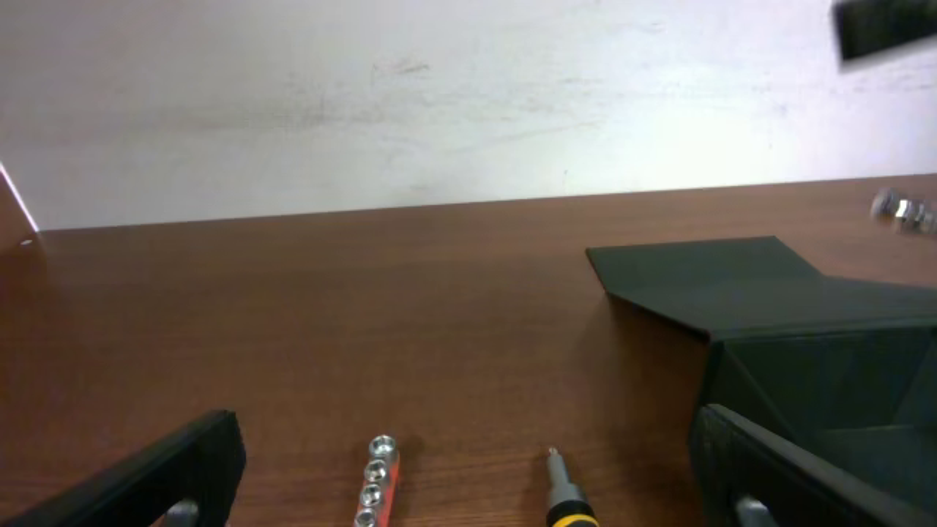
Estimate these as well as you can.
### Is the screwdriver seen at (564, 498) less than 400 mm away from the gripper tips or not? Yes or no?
yes

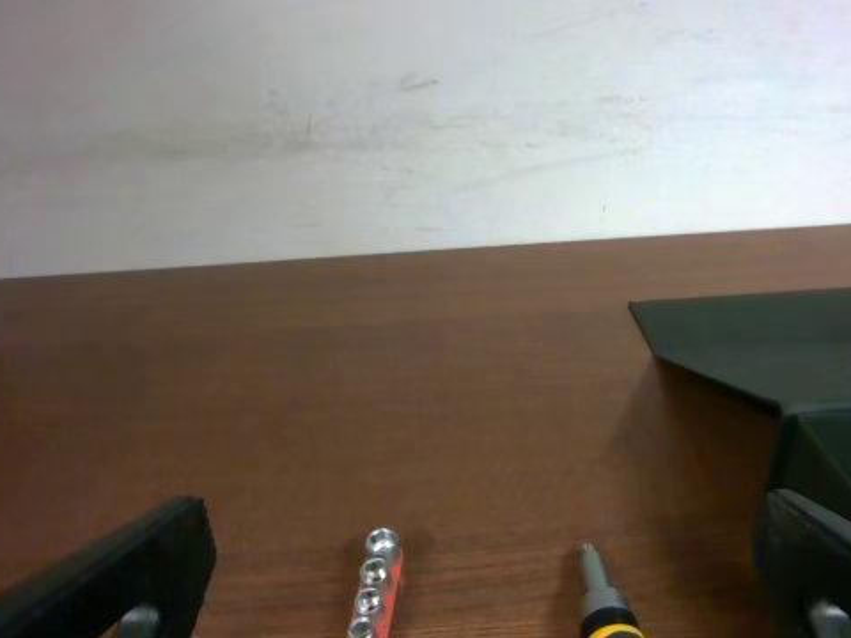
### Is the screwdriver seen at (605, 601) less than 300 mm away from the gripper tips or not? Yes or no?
yes

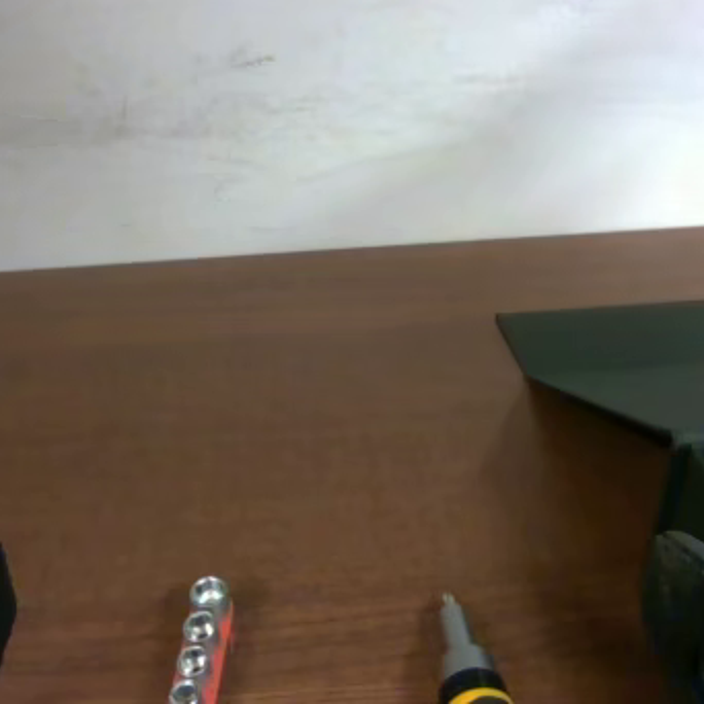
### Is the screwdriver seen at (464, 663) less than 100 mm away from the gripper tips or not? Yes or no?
no

